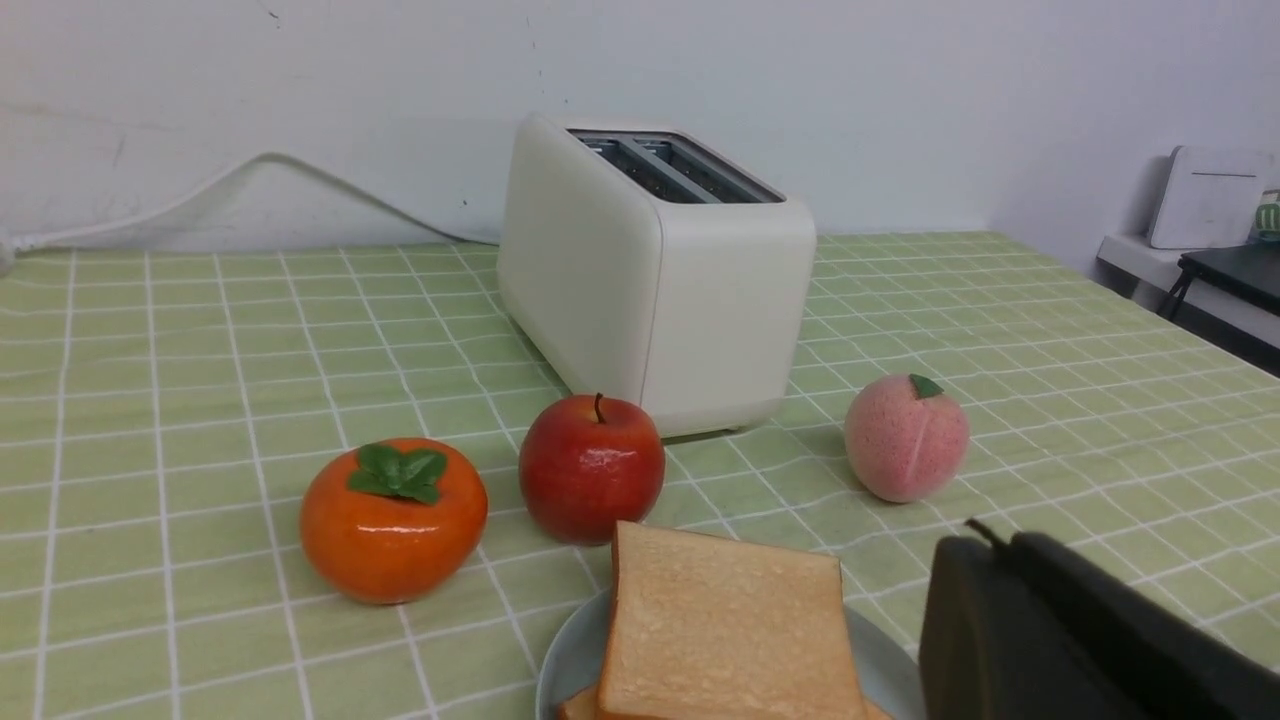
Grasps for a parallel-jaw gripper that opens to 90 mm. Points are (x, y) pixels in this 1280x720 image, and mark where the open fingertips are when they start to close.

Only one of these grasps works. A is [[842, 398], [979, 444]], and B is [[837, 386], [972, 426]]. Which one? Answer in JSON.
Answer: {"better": "A", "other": "slips"}

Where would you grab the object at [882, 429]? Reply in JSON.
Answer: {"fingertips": [[836, 402], [975, 438]]}

